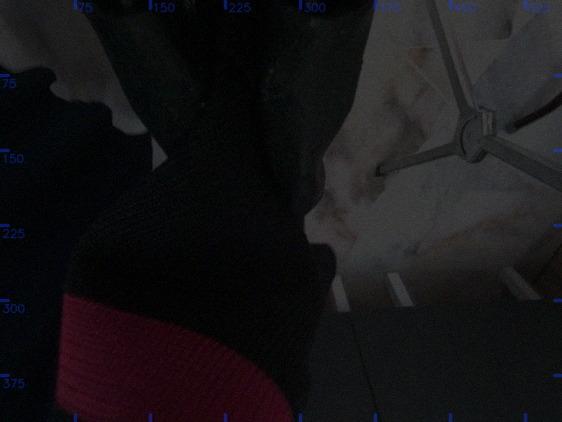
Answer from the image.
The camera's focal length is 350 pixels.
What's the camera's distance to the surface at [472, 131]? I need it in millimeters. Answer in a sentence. The camera is 517 mm from the surface at [472, 131].
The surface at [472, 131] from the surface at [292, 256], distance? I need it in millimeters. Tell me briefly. Approximately 541 mm.
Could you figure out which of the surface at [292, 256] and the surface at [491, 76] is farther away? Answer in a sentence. The surface at [491, 76], it's more distant.
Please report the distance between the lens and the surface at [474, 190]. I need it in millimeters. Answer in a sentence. Its depth is about 941 mm.
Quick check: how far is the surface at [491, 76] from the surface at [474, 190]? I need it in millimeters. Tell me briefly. ~300 mm
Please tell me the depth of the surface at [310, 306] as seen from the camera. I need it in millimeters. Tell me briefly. Close to 71 mm.
